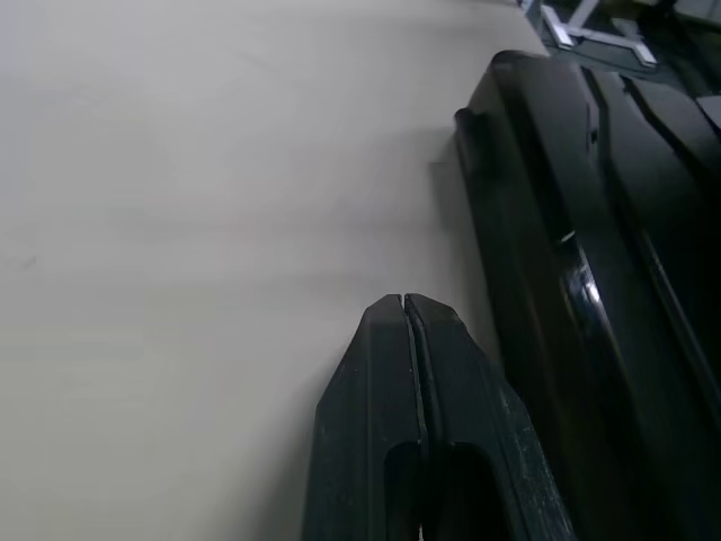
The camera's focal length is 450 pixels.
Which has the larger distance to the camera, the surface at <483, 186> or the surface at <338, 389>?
the surface at <483, 186>
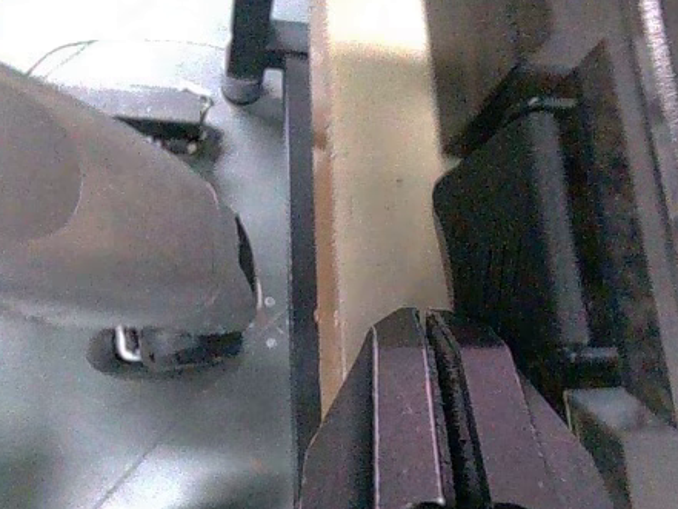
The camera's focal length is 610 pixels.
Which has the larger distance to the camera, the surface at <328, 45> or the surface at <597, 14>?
the surface at <328, 45>
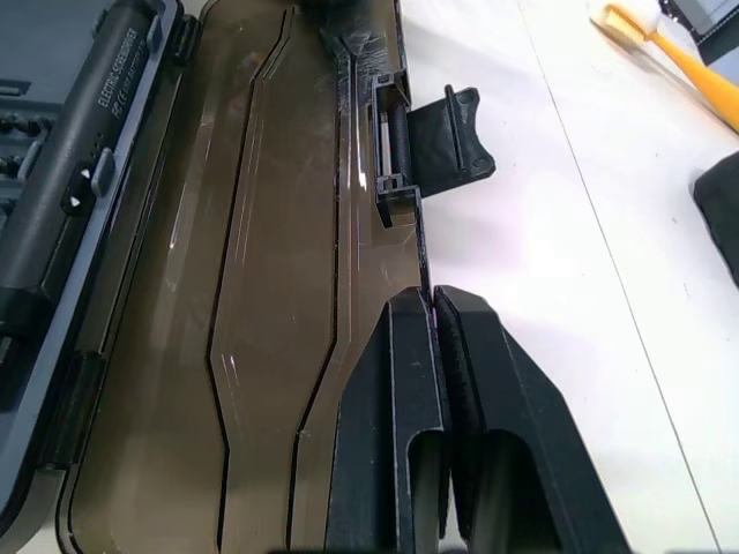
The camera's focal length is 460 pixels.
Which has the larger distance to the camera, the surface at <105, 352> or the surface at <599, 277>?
the surface at <599, 277>
